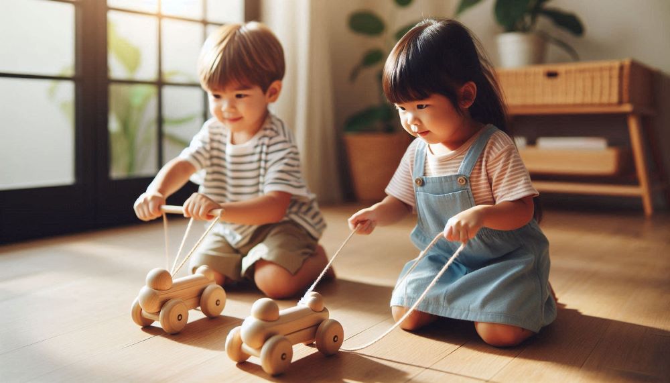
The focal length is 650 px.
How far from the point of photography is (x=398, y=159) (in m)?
2.84

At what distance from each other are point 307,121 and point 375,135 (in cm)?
32

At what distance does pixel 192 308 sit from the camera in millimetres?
1136

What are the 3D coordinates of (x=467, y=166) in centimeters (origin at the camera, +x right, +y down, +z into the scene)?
(22, -4, 109)

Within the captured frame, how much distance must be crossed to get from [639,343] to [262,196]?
0.73 m

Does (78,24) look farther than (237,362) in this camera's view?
Yes

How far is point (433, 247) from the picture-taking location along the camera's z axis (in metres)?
1.20

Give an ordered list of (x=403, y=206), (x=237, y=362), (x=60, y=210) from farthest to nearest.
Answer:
1. (x=60, y=210)
2. (x=403, y=206)
3. (x=237, y=362)

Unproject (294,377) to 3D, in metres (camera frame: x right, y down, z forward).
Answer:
(-0.06, 0.25, 0.89)

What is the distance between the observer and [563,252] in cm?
179

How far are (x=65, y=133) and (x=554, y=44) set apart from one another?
202 cm

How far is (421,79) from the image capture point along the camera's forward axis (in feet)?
3.32

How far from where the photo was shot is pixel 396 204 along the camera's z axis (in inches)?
46.7

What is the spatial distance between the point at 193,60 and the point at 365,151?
81cm

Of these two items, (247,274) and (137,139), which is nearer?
(247,274)

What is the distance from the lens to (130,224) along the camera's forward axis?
2.16m

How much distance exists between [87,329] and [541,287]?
764 mm

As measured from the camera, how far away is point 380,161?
9.20ft

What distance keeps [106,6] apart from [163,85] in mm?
377

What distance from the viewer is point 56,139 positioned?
82.1 inches

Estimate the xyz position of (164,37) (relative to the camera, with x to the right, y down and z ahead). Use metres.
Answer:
(-0.62, -0.56, 2.37)

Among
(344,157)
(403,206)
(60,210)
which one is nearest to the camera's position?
(403,206)

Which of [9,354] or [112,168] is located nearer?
[9,354]
